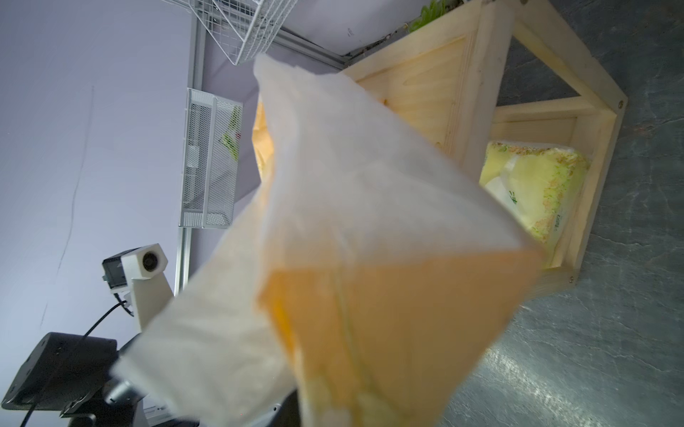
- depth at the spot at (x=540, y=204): 22.3 centimetres
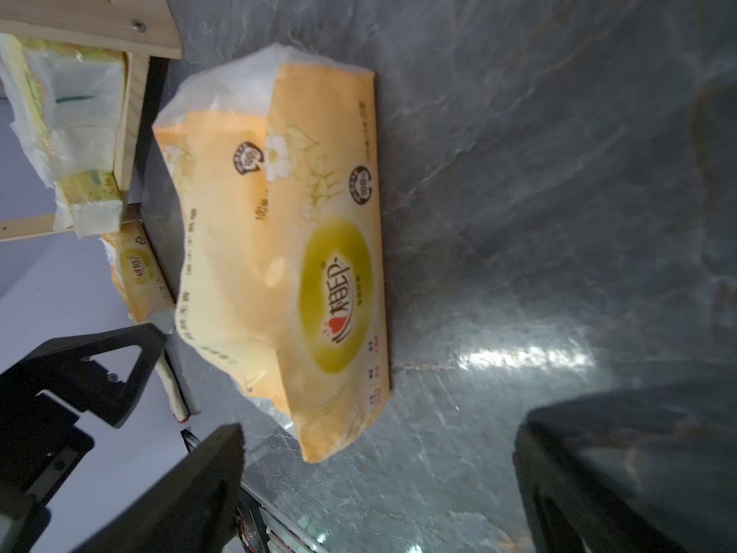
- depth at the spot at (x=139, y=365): 19.5 centimetres
